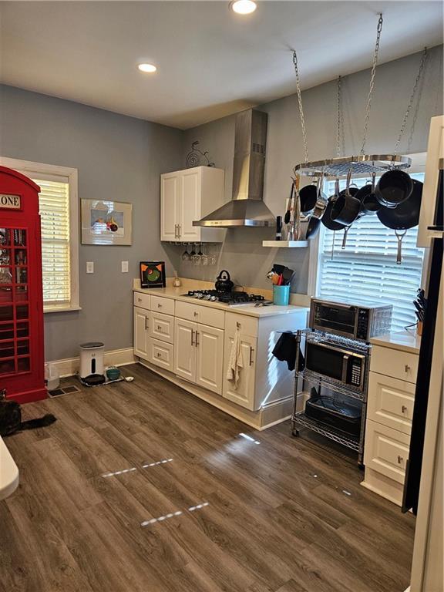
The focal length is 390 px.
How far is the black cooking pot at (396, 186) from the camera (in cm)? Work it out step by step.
Edge pixels: (393, 169), (393, 208)
Real size: about 23.5 cm
Apparent size = 208 - 169 = 39 px
Distance from the camera = focal length * real size / apparent size = 390 * 23.5 / 39 = 235.0 cm
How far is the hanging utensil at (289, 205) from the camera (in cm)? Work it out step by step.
Edge pixels: (293, 180), (287, 224)
Real size: about 36.8 cm
Apparent size = sqrt((293 - 287)^2 + (224 - 180)^2) = 44 px
Distance from the camera = focal length * real size / apparent size = 390 * 36.8 / 44 = 326.2 cm
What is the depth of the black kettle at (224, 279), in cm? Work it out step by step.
Edge pixels: (224, 269), (224, 292)
Real size: about 24.2 cm
Apparent size = 292 - 269 = 23 px
Distance from the camera = focal length * real size / apparent size = 390 * 24.2 / 23 = 410.3 cm
